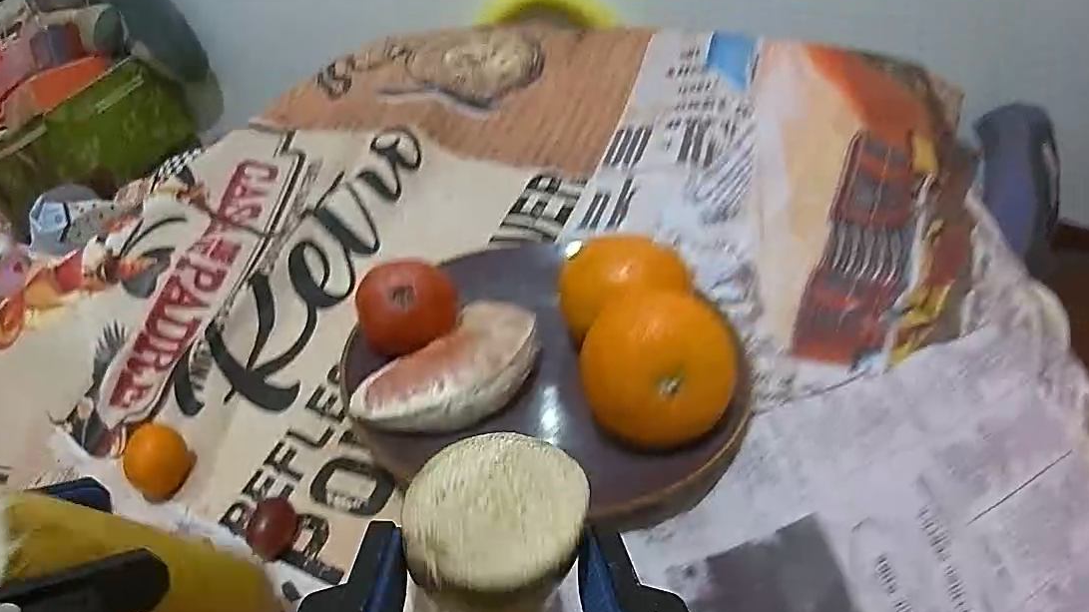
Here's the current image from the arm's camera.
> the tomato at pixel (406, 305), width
4.9 centimeters.
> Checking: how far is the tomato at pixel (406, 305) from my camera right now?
28.0 centimeters.
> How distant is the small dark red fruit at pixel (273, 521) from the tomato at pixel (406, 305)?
11.4 centimeters.
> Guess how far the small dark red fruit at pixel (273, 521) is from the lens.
24.9 centimeters.
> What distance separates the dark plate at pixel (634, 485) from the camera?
23.4 centimeters.
